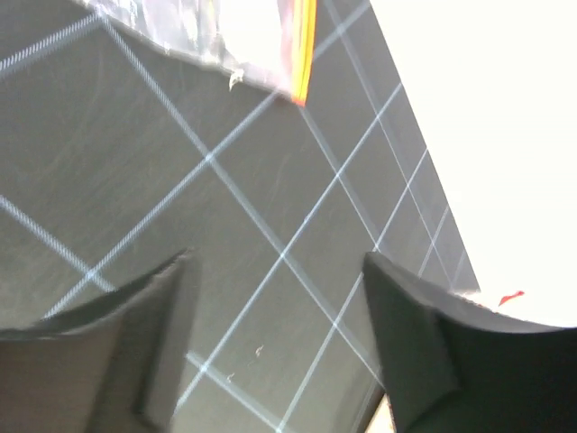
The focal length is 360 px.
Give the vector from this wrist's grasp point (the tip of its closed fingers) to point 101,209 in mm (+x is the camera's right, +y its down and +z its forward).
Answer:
(-105, -23, 54)

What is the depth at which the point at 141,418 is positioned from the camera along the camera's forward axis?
0.089m

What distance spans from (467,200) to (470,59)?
8.90 inches

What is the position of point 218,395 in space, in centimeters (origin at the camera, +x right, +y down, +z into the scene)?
(-5.2, 12.9, 25.7)

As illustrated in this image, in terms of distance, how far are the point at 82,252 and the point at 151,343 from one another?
128mm

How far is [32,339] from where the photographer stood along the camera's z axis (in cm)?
6.1

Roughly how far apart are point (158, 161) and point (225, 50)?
99mm

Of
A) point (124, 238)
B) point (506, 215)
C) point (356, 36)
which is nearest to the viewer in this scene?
point (124, 238)

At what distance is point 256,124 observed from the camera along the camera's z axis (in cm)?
28.4

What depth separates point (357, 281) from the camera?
381mm

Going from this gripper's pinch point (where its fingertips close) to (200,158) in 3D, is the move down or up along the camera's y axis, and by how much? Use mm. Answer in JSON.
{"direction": "up", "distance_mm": 60}

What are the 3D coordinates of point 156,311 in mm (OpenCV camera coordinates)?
(-38, 26, 100)

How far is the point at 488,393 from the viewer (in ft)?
0.205

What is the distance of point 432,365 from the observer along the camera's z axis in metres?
0.083

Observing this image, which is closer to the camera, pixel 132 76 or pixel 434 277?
pixel 132 76

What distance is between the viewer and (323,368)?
0.339 metres

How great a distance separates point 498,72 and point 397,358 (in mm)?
423

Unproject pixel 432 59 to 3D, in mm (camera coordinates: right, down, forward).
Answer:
(177, -197, 434)

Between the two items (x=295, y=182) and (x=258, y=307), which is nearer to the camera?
(x=258, y=307)

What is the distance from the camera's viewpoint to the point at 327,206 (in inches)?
13.63

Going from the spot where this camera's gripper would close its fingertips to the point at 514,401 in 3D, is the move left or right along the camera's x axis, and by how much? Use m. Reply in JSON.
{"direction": "right", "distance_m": 0.041}

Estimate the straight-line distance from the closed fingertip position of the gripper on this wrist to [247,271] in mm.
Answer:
133

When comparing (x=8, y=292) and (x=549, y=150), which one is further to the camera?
(x=549, y=150)

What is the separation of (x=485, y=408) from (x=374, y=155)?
0.362m

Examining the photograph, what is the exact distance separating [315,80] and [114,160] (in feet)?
0.669

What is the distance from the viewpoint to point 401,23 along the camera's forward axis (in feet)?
1.384

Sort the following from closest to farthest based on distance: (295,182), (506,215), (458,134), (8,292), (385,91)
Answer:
(8,292) → (295,182) → (385,91) → (458,134) → (506,215)
